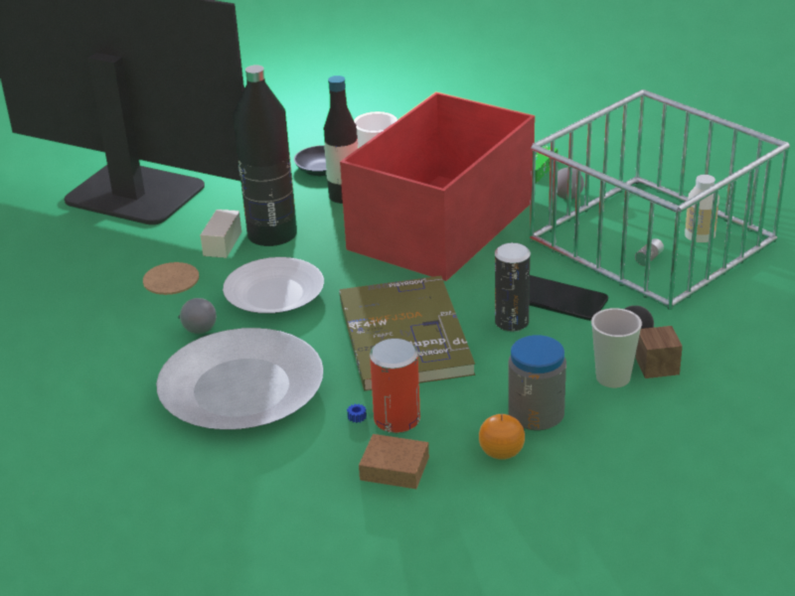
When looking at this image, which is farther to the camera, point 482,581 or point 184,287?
point 184,287

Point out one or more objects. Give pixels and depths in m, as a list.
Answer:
- coaster (171, 278): 2.244 m
- monitor (127, 93): 2.362 m

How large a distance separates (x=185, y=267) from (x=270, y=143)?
0.257m

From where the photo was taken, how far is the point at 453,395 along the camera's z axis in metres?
1.959

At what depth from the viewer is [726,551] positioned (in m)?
1.678

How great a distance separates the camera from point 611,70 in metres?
2.863

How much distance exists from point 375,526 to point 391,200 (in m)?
0.640

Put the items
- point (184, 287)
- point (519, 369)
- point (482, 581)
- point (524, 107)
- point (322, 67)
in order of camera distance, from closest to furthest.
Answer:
point (482, 581) < point (519, 369) < point (184, 287) < point (524, 107) < point (322, 67)

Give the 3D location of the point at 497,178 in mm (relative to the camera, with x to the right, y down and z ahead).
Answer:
(168, -201, 2265)

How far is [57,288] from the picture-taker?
2.240 metres

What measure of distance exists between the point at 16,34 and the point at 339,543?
121.1 centimetres

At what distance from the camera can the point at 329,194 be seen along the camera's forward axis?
2.445m

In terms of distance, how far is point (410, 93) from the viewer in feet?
9.205

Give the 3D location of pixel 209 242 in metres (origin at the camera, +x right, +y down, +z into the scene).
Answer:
(-0.319, -0.094, 2.288)

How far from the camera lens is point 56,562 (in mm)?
1709

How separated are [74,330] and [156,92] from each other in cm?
46.2

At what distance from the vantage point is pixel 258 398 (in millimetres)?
1965

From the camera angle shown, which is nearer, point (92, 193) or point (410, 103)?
point (92, 193)
